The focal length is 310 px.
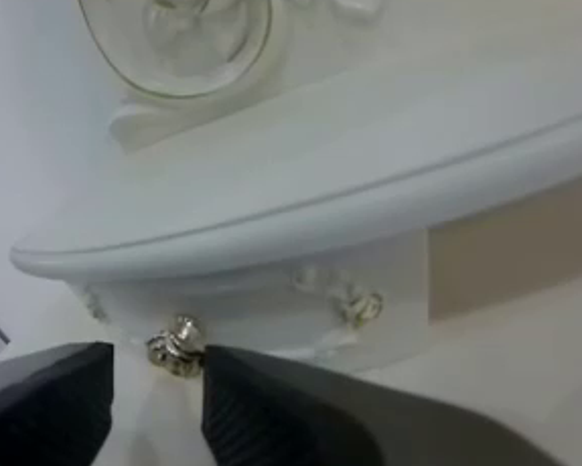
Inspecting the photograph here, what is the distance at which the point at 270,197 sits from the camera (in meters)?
0.075

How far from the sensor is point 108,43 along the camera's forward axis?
0.149 m

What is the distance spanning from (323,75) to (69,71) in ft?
0.706

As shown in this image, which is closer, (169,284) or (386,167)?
(386,167)

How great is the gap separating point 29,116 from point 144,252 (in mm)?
293

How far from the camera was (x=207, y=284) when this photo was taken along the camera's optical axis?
105 mm

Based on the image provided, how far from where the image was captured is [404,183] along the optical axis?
0.067 metres

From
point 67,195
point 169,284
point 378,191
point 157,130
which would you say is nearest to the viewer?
point 378,191

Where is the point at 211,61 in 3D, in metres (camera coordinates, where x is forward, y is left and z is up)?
(0.164, 0.041, 0.103)

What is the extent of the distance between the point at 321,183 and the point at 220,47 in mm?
137

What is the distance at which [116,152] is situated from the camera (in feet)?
0.787

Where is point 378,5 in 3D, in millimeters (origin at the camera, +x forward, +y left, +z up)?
(146, -55, 115)

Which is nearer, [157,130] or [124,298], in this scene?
[124,298]

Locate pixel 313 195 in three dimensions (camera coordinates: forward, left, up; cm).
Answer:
(7.1, -0.5, 0.8)

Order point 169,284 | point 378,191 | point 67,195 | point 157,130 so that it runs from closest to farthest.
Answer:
point 378,191 → point 169,284 → point 157,130 → point 67,195

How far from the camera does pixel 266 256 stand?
2.90 inches

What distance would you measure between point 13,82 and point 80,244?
276mm

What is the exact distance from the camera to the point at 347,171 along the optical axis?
0.073m

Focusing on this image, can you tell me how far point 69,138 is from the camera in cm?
23.5

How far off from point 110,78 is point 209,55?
72 millimetres

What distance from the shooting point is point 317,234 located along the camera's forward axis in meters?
0.070
